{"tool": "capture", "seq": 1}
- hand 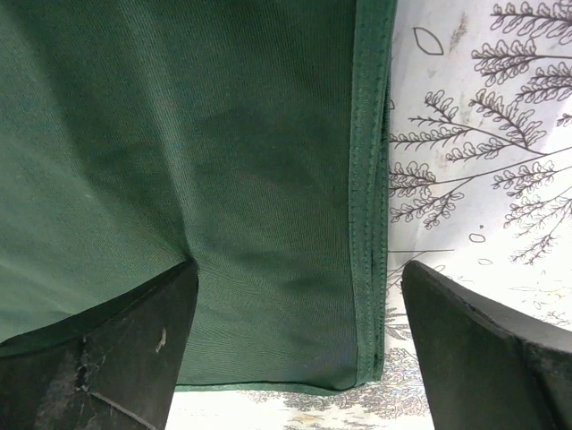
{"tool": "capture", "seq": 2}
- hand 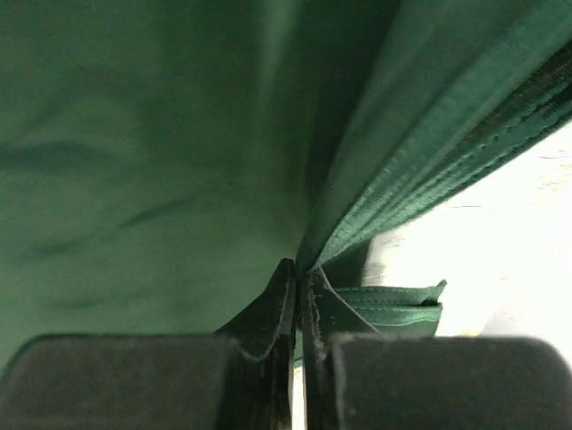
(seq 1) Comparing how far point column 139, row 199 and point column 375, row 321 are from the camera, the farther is point column 375, row 321.
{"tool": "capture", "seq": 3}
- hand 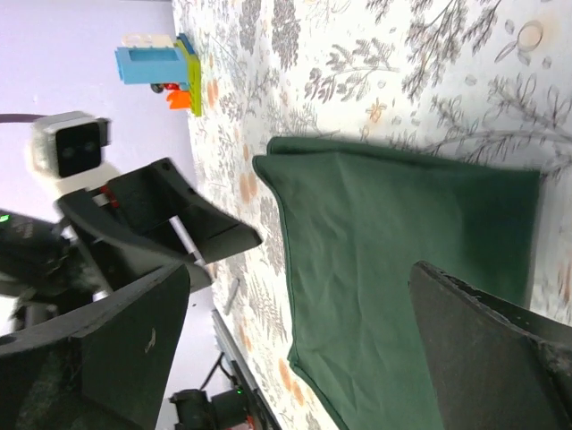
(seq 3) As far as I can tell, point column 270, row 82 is 35.8 cm from the camera.
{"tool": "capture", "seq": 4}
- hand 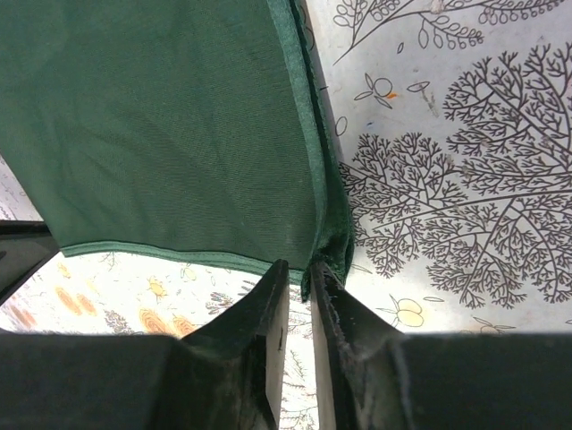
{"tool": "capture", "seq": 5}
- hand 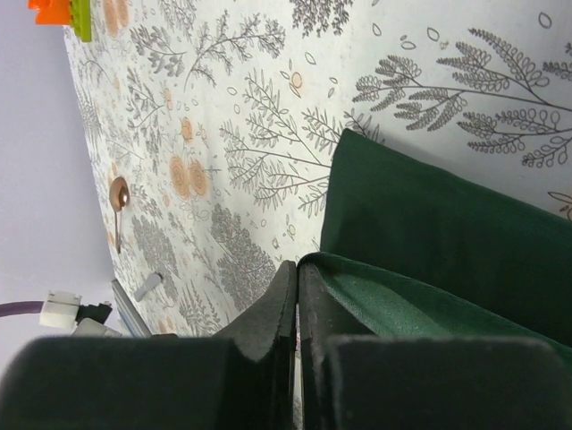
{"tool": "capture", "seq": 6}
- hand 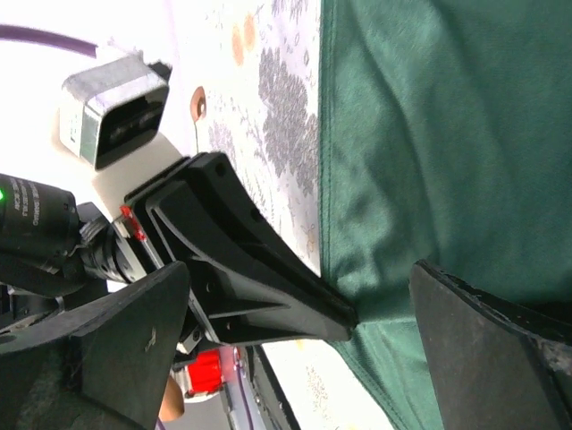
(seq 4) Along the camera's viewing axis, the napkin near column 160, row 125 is 17.8 cm out.
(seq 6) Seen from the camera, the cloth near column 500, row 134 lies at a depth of 10.2 cm.
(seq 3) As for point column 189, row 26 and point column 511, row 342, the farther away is point column 189, row 26.
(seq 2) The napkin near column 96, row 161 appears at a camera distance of 12.0 cm.
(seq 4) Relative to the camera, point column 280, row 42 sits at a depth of 12.5 cm.
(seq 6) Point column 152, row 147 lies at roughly 21.3 cm from the camera.
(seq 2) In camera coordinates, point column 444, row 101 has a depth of 12.9 cm.
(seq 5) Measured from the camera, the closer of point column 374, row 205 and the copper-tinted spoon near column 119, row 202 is point column 374, row 205.
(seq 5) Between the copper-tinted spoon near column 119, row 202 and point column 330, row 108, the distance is 42.7 cm.
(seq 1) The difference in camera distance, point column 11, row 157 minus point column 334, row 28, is 2.8 cm.
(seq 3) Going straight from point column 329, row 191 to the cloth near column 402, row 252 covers 7.9 cm.
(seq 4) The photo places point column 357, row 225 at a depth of 14.9 cm.
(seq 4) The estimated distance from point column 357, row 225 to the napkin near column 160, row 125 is 10.0 cm.
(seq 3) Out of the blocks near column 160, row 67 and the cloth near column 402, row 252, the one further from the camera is the blocks.
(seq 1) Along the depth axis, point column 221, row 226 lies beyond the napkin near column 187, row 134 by 2.4 cm.
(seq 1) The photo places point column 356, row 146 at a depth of 11.0 cm.
